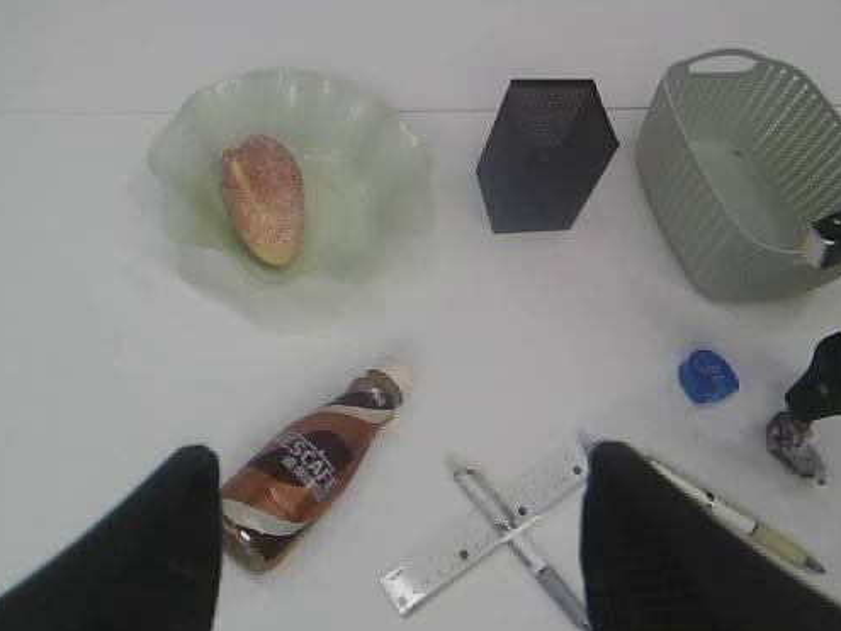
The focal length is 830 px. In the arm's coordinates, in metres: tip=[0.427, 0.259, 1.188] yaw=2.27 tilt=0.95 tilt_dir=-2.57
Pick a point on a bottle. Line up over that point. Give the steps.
Bottle: at (277, 497)
Where the gripper would land: below the picture
Gap right in the picture ~ -0.001 m
Gap up in the picture ~ 0.123 m
Picture right, in the arm's axes = (cos(yaw), sin(yaw)) = (cos(2.27), sin(2.27)) = (-0.644, 0.765)
Picture up, in the arm's axes = (-sin(yaw), cos(yaw)) = (-0.765, -0.644)
Move = gap right * picture right + gap up * picture up = -0.001 * (-0.644, 0.765) + 0.123 * (-0.765, -0.644) = (-0.093, -0.080) m
Goal = tip + move = (0.427, 0.259) + (-0.093, -0.080) = (0.334, 0.179) m
Distance to move = sqrt((-0.093)**2 + (-0.080)**2) = 0.123 m
Already lined up (within 0.02 m)? 0.123 >= 0.02, so no
